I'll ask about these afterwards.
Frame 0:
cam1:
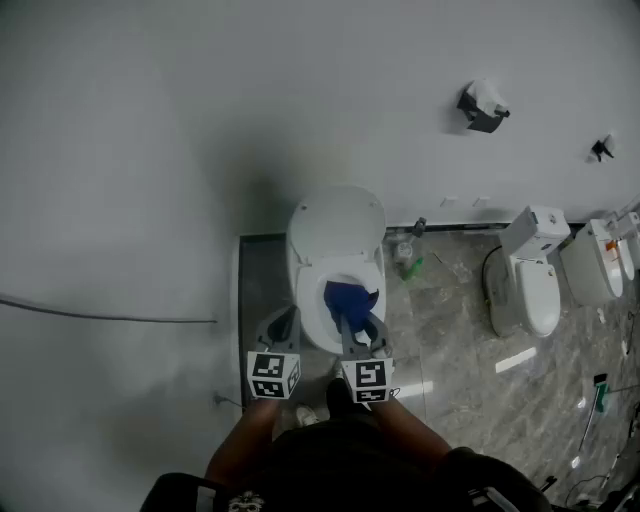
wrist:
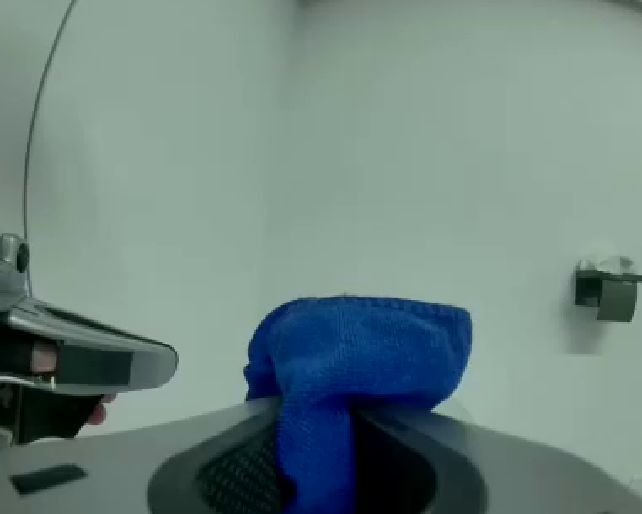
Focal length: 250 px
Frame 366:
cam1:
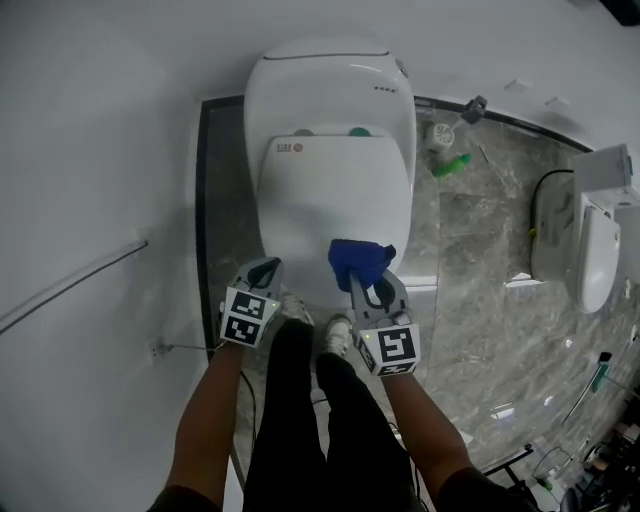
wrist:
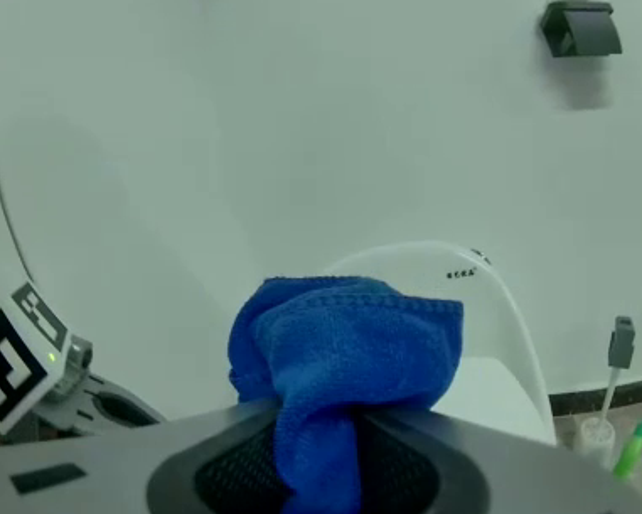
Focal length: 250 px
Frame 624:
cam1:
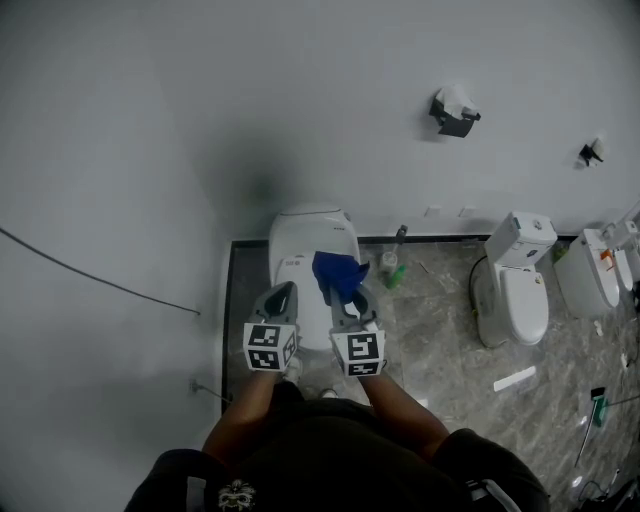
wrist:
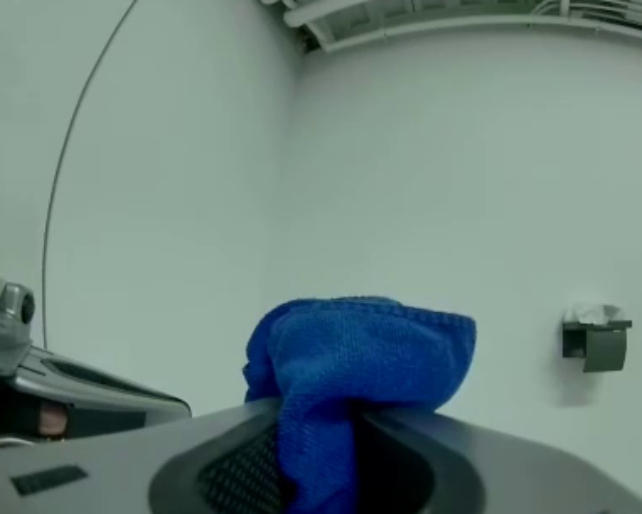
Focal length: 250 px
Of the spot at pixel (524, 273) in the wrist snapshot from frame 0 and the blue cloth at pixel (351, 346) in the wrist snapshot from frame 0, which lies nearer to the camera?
Should be the blue cloth at pixel (351, 346) in the wrist snapshot from frame 0.
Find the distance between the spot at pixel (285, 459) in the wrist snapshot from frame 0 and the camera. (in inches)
Estimated at 2.8 inches.
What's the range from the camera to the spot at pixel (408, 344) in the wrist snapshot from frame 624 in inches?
3.6 inches.
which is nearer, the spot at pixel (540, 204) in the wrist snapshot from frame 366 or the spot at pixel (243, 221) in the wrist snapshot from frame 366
Closer: the spot at pixel (540, 204) in the wrist snapshot from frame 366
